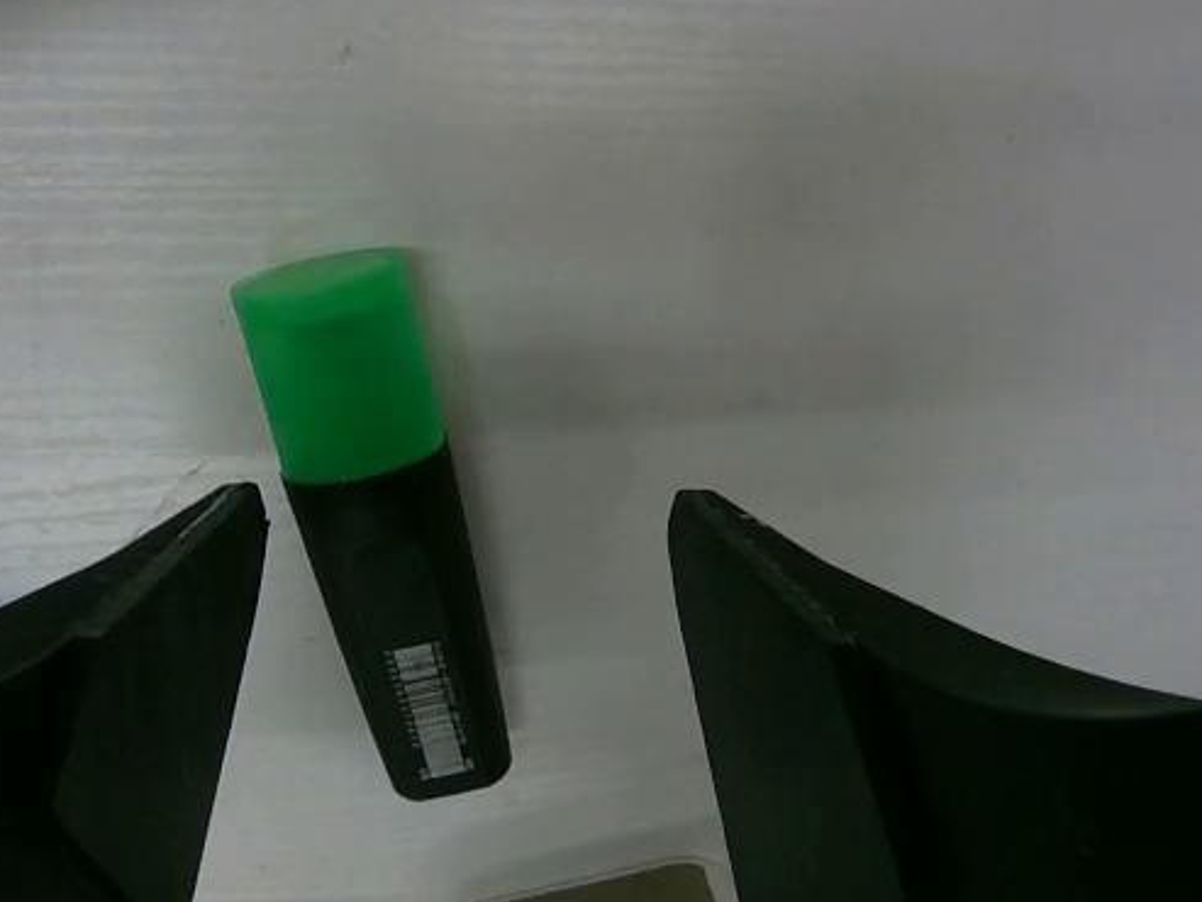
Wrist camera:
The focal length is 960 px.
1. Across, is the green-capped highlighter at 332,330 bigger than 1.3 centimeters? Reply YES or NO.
YES.
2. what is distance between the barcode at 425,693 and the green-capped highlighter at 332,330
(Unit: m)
0.070 meters.
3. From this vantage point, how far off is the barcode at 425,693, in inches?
6.7 inches.
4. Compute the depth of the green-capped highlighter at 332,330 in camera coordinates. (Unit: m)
0.142 meters.
